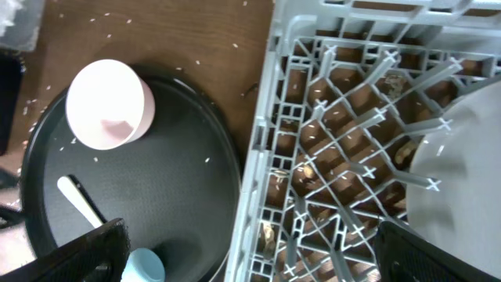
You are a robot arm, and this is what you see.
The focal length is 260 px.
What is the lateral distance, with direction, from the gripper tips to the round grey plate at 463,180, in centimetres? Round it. To be in line with the round grey plate at 463,180, the fingertips should slide 20 centimetres to the right.
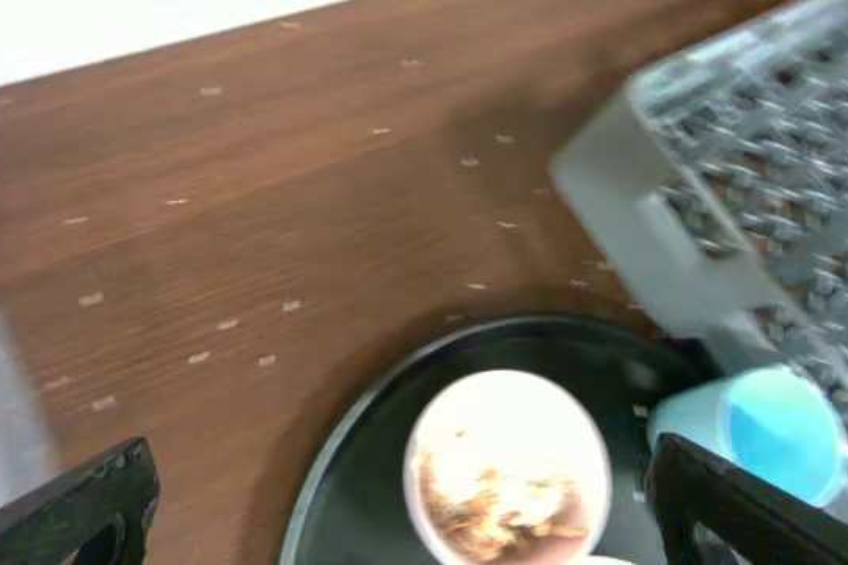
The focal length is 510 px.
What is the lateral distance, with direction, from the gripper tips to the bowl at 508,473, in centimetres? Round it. To be in line with the bowl at 508,473, the fingertips should slide 6 centimetres to the right.
